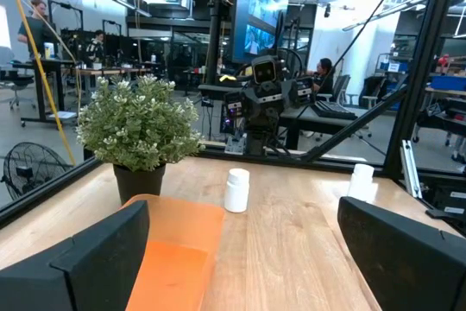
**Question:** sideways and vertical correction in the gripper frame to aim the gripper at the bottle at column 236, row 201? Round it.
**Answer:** 2 centimeters to the right, 19 centimeters down

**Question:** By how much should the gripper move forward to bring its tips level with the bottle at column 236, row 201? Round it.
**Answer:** 34 centimeters

